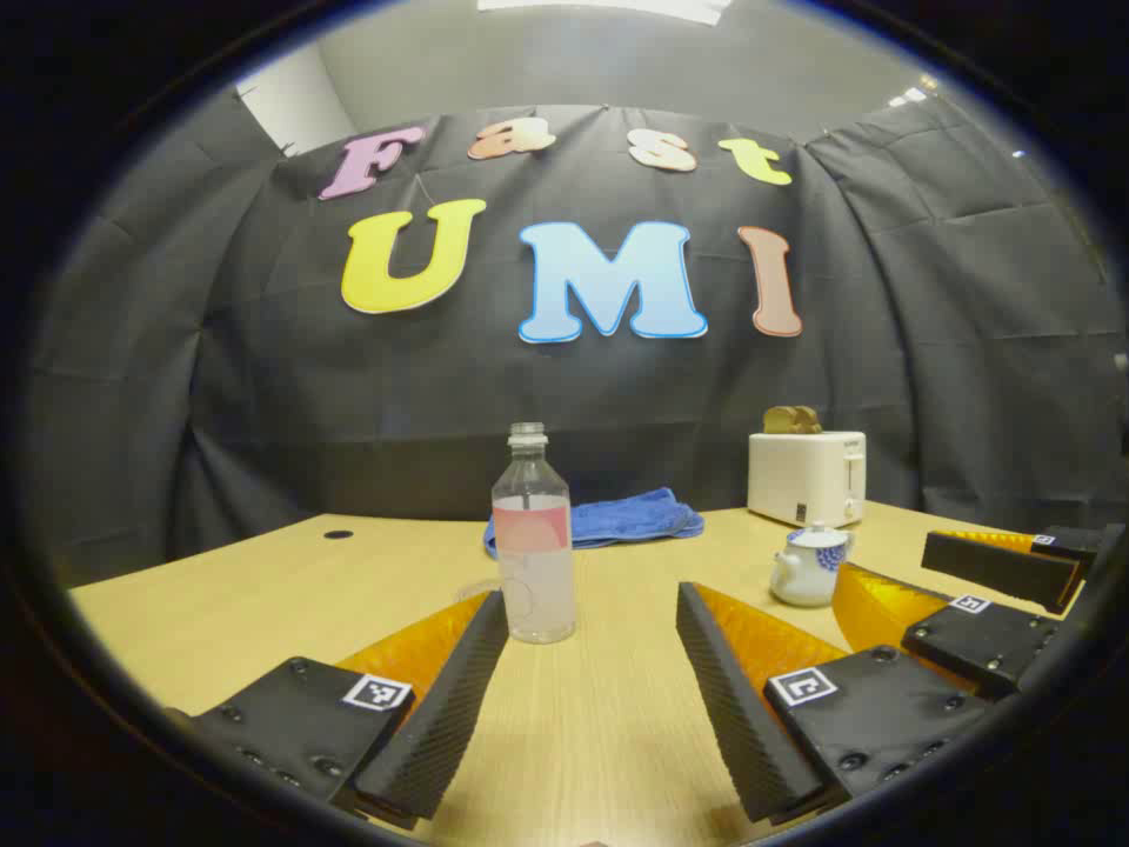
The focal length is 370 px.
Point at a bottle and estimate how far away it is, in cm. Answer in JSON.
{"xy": [529, 495], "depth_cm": 27.5}
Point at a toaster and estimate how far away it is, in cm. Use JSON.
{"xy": [807, 468], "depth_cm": 50.6}
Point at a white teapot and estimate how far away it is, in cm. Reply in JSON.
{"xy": [817, 551], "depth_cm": 28.7}
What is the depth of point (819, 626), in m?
0.24
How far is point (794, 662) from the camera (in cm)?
7.4
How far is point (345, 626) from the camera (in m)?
0.28
